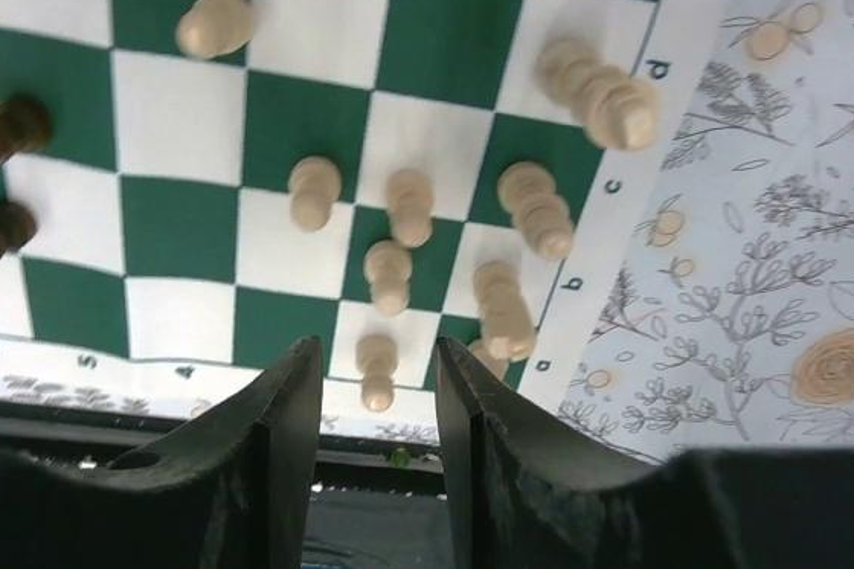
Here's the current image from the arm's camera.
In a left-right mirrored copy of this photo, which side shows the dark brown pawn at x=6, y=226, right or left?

right

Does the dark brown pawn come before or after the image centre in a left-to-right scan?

before

